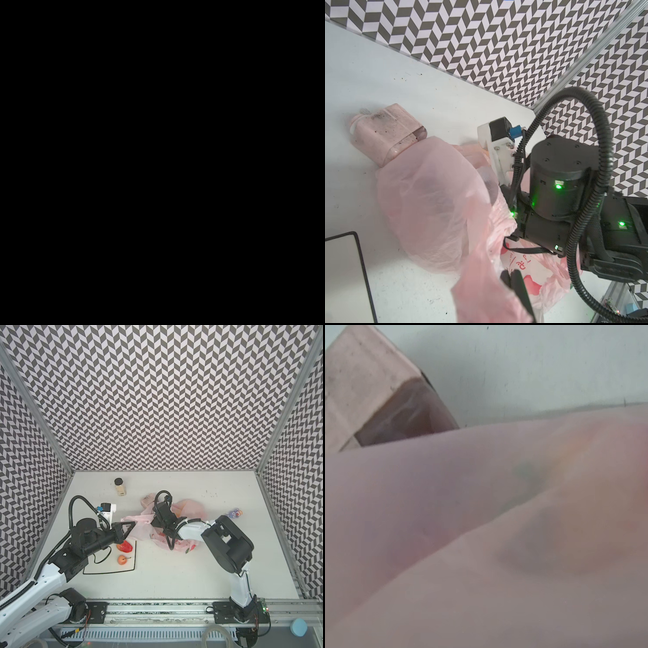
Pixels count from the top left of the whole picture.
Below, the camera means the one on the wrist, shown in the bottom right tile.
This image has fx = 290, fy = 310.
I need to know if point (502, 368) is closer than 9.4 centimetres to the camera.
No.

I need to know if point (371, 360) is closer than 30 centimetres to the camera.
Yes.

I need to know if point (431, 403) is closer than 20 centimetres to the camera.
Yes.

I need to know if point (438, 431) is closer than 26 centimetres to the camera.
Yes.

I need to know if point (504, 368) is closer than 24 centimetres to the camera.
Yes.

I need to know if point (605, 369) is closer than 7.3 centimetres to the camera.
No.

